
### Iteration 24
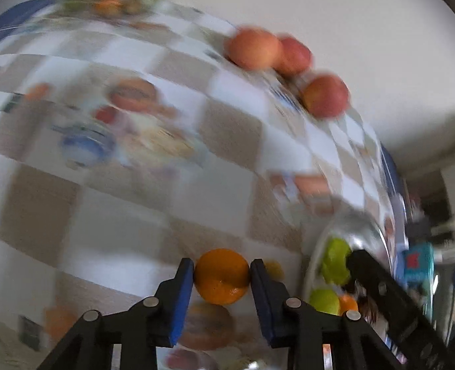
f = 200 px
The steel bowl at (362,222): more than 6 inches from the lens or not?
Yes.
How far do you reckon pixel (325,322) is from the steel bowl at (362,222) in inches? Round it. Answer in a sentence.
Going straight from pixel (325,322) to the steel bowl at (362,222) covers 8 inches.
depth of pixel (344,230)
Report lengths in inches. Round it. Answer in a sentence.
The depth of pixel (344,230) is 8 inches.
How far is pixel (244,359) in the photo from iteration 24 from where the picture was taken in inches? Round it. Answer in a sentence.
The camera sees pixel (244,359) in the photo from iteration 24 at a depth of 5 inches.
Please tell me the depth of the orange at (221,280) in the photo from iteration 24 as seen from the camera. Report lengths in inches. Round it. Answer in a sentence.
Seen from the camera, the orange at (221,280) in the photo from iteration 24 lies at a depth of 4 inches.

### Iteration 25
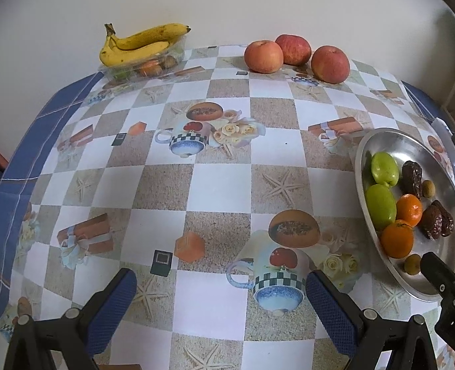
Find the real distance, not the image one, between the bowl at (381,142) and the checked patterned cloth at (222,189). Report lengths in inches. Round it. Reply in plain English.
Straight-line distance, the bowl at (381,142) to the checked patterned cloth at (222,189): 9 inches.
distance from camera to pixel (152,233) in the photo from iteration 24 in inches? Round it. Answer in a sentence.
Pixel (152,233) in the photo from iteration 24 lies at roughly 5 inches from the camera.
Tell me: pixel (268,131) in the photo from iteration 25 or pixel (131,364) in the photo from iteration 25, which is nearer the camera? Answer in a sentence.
Between pixel (268,131) in the photo from iteration 25 and pixel (131,364) in the photo from iteration 25, the one closer to the camera is pixel (131,364) in the photo from iteration 25.
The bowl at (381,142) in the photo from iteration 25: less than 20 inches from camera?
Yes.
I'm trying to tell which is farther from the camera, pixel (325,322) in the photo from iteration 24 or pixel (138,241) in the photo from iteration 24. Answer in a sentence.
Ranking pixel (325,322) in the photo from iteration 24 and pixel (138,241) in the photo from iteration 24 by depth, the farther comes out as pixel (138,241) in the photo from iteration 24.
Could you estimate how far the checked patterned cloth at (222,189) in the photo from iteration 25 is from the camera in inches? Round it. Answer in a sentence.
From where the picture was taken, the checked patterned cloth at (222,189) in the photo from iteration 25 is about 9 inches away.
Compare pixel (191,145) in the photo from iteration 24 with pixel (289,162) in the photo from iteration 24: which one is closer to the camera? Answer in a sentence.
Measured from the camera, the closer of pixel (191,145) in the photo from iteration 24 and pixel (289,162) in the photo from iteration 24 is pixel (191,145) in the photo from iteration 24.
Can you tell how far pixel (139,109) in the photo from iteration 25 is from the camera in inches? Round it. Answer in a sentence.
Pixel (139,109) in the photo from iteration 25 has a depth from the camera of 12 inches.
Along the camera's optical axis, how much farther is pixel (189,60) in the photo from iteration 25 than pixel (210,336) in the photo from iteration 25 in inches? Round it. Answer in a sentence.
The depth of pixel (189,60) in the photo from iteration 25 exceeds that of pixel (210,336) in the photo from iteration 25 by 10 inches.
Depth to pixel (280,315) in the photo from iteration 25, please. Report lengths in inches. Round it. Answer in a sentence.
From the look of it, pixel (280,315) in the photo from iteration 25 is 6 inches from the camera.
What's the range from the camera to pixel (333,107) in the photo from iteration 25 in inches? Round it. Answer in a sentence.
The distance between the lens and pixel (333,107) in the photo from iteration 25 is 11 inches.
